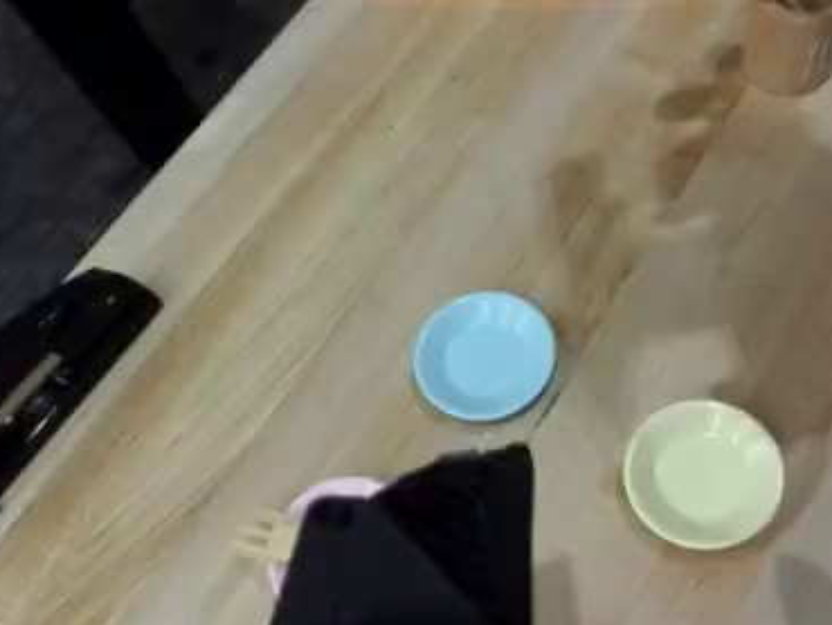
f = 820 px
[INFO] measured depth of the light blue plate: 46.1 cm.
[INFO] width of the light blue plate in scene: 7.8 cm.
